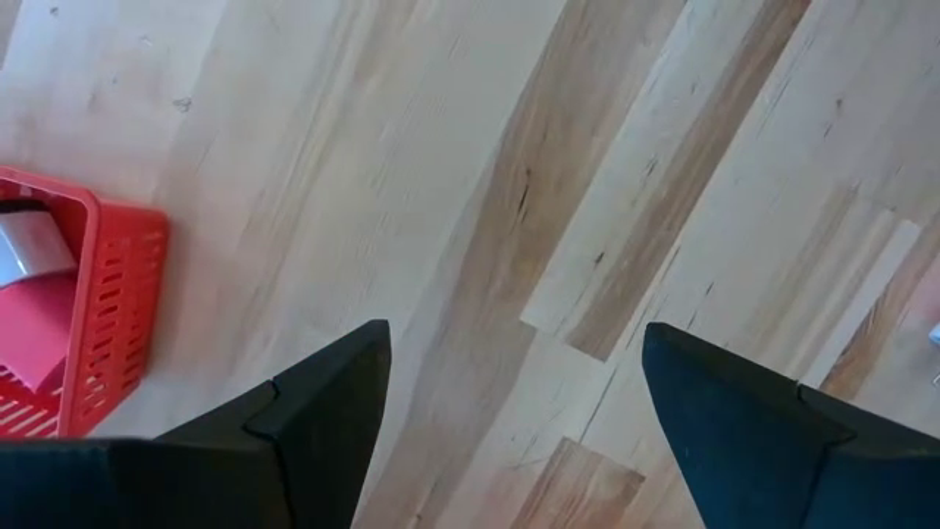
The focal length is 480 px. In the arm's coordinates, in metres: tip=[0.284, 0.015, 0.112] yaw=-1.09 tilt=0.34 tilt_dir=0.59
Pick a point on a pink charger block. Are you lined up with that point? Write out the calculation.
Pink charger block: pixel (37, 300)
Going straight down, the gripper lands at: (505, 308)
Error right in the picture ≈ -0.201 m
Error up in the picture ≈ 0.003 m
Picture right, in the arm's axes = (cos(yaw), sin(yaw)) = (cos(-1.09), sin(-1.09)) = (0.462, -0.887)
Picture up, in the arm's axes = (-sin(yaw), cos(yaw)) = (0.887, 0.462)
Move = error right × picture right + error up × picture up = -0.201 × (0.462, -0.887) + 0.003 × (0.887, 0.462) = (-0.090, 0.180) m
Target = tip + move = (0.284, 0.015) + (-0.090, 0.180) = (0.194, 0.195) m
Distance to move = √((-0.090)² + 0.180²) = 0.201 m
Lined up (within 0.02 m)? 0.201 ≥ 0.02, so no
